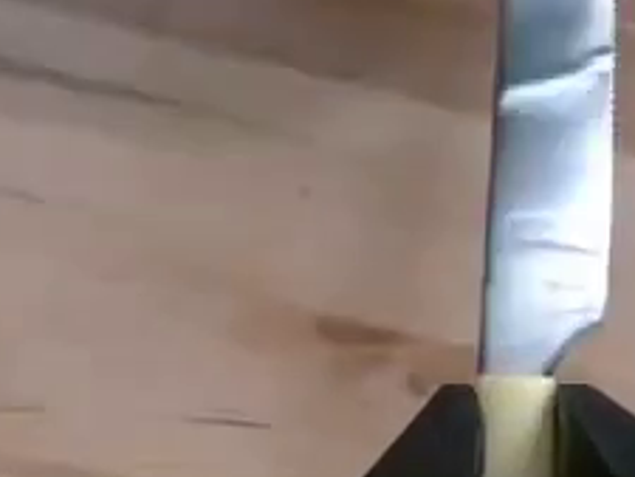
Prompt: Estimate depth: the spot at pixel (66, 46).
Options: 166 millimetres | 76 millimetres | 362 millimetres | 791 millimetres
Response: 166 millimetres

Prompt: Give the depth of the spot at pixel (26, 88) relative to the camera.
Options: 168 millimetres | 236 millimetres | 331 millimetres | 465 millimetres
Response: 168 millimetres

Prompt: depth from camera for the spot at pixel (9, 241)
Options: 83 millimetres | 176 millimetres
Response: 176 millimetres

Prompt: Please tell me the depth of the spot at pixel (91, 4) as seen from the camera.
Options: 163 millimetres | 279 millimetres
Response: 163 millimetres

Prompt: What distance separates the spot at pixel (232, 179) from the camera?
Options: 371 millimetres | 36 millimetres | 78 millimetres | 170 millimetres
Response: 170 millimetres

